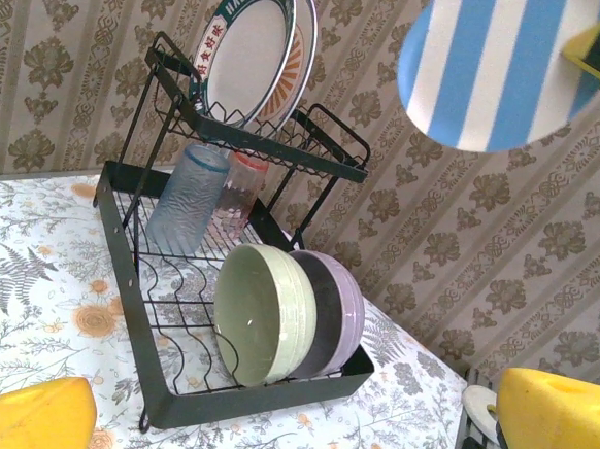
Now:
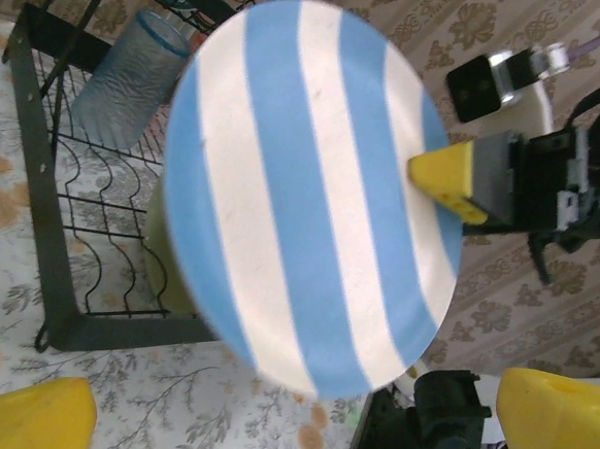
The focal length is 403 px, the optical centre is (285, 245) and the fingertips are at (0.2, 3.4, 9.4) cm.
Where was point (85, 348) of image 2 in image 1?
[178, 425]
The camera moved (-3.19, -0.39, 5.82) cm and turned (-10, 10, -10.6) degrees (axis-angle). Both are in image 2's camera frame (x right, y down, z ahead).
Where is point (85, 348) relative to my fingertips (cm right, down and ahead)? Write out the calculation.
Match in image 1: (178, 425)
Lens distortion: small
With the camera's turn undone = (178, 425) rotated by (10, -10, 10.6) degrees = (81, 327)
Parallax in y = 327 − 348 = -21 px
Pixels from centre = 327 − 245 = 82 px
Depth = (focal length × move down − pixels from centre × move ahead) ÷ parallax = (403 × (-0.39) − 82 × 5.82) ÷ (-21) = (-157.17 − 477.24) ÷ (-21) = -634.41 ÷ (-21) = 30.2 cm
Right of the camera = (x − centre x) × depth ÷ focal length = (85 − 285) × 30.2 ÷ 403 = -15.0 cm
Down from the camera = (y − centre y) × depth ÷ focal length = (348 − 245) × 30.2 ÷ 403 = 7.7 cm
From the fingertips = (right, down, depth) − fingertips = (-15.0, 7.7, 30.2) − (0.2, 3.4, 9.4) = (-15.2, 4.3, 20.8) cm
Would the fingertips close on that exact spot? no
